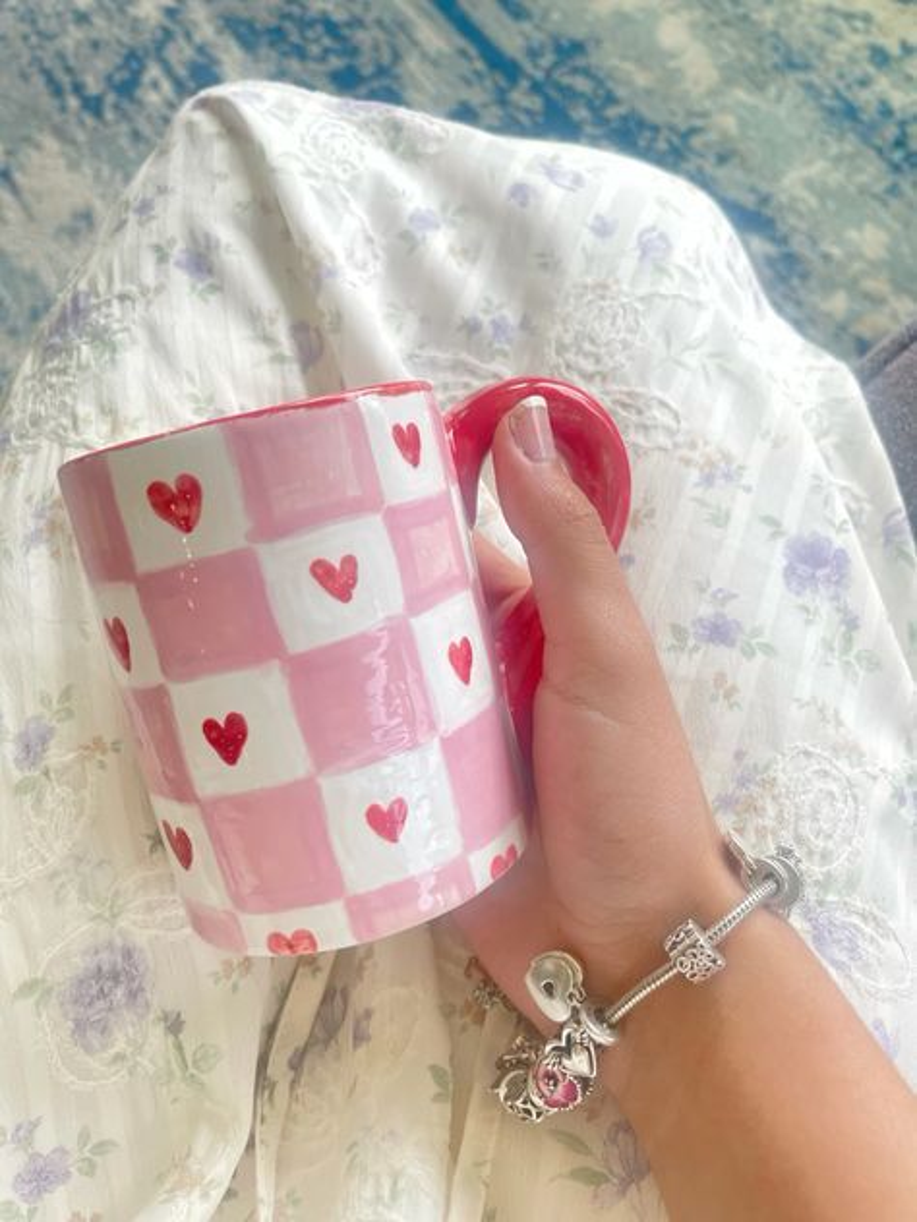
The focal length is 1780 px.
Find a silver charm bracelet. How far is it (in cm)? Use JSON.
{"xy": [596, 1023], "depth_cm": 34.8}
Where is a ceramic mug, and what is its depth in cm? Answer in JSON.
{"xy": [324, 654], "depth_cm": 30.0}
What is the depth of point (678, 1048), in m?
0.34
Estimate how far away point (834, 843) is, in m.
0.37
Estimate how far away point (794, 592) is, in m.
0.38
